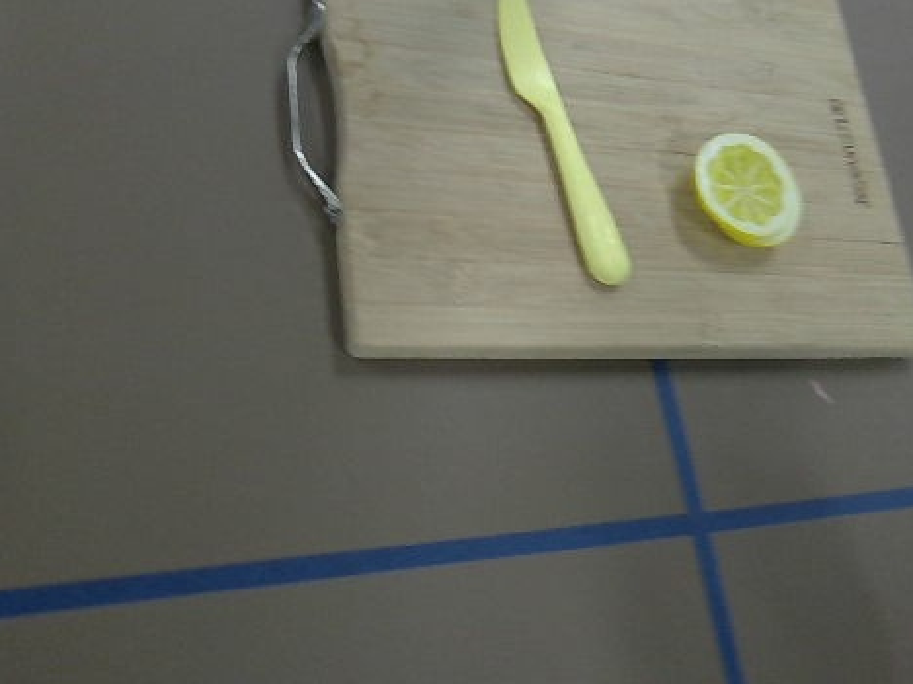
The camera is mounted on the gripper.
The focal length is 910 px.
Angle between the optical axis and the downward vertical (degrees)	26°
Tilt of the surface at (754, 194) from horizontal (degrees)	1°
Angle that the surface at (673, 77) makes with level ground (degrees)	1°
